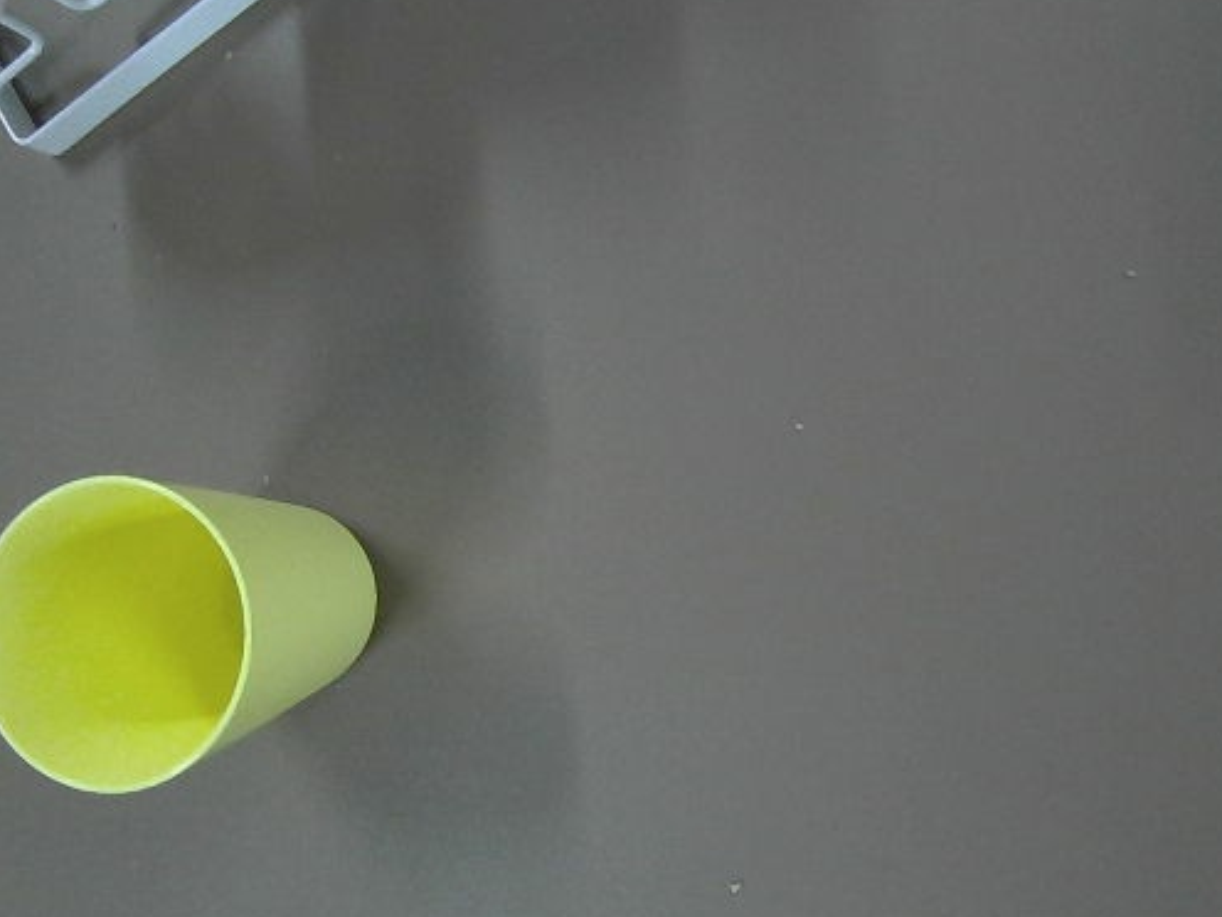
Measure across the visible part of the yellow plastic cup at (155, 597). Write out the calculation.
Physical size ≈ 7.0 cm
Edge pixels: (84, 479), (238, 735)
Size in the image = √((238 − 84)² + (735 − 479)²) = 299 px
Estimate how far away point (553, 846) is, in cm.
32.9
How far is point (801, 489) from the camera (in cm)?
32.3
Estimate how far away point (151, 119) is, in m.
0.357
